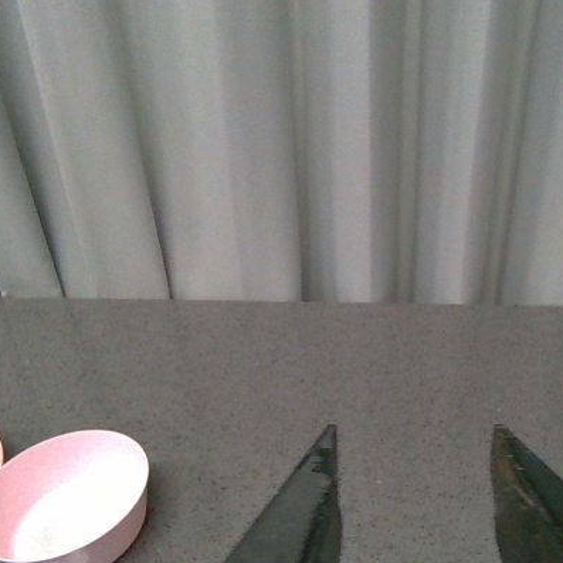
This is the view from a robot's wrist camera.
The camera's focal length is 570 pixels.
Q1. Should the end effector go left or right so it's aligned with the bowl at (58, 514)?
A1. Left.

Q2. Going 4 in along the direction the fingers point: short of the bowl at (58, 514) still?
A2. Yep.

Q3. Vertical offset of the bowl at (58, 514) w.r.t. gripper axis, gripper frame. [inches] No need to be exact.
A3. Down 11 in.

